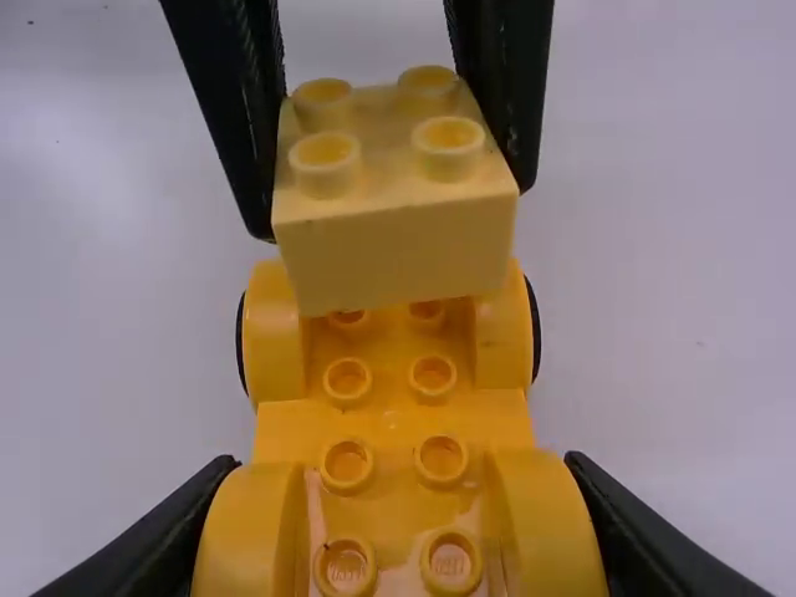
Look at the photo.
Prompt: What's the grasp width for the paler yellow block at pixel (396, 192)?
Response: The span of the paler yellow block at pixel (396, 192) from edge to edge is 1.3 in.

